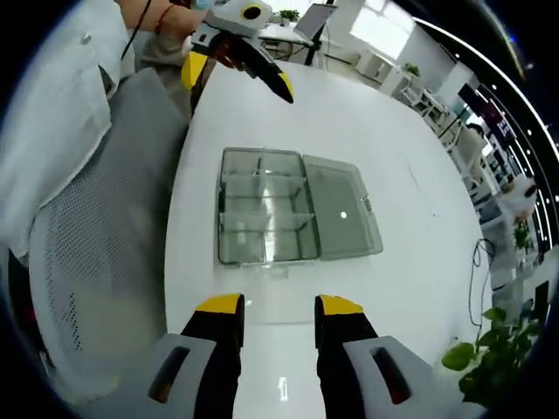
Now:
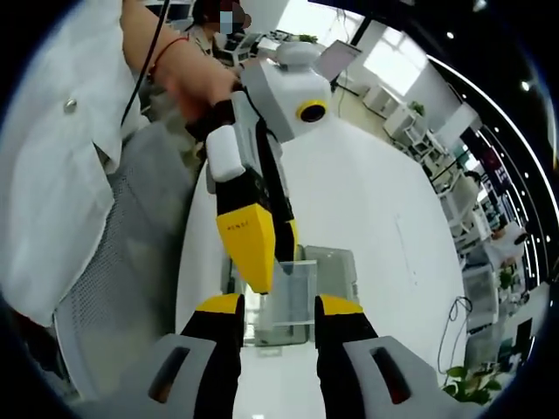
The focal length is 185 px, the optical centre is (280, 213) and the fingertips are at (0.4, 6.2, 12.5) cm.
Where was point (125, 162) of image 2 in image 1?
[121, 96]
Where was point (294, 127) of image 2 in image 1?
[246, 23]
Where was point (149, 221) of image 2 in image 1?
[141, 164]
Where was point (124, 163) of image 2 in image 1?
[120, 97]
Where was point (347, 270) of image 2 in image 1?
[355, 184]
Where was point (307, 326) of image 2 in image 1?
[317, 238]
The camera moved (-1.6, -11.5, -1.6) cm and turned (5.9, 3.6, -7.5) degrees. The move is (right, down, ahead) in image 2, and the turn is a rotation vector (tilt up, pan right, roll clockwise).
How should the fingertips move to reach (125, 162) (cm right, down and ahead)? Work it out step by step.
Match in image 1: (121, 96)
Lens distortion: too large to triangulate
Depth by eye ~ 16.3 cm
Right of the camera ~ -19.2 cm
Down from the camera ~ -6.3 cm
Offset = (right, down, depth) - fingertips = (-19.2, -6.3, 16.3) - (0.4, 6.2, 12.5) = (-19.6, -12.5, 3.8) cm
Between the fingers? no
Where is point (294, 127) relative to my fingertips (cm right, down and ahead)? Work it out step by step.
Match in image 1: (246, 23)
Lens distortion: too large to triangulate
Depth by eye ~ 15.0 cm
Right of the camera ~ 1.3 cm
Down from the camera ~ -7.6 cm
Offset = (right, down, depth) - fingertips = (1.3, -7.6, 15.0) - (0.4, 6.2, 12.5) = (0.9, -13.8, 2.5) cm
Between the fingers? no
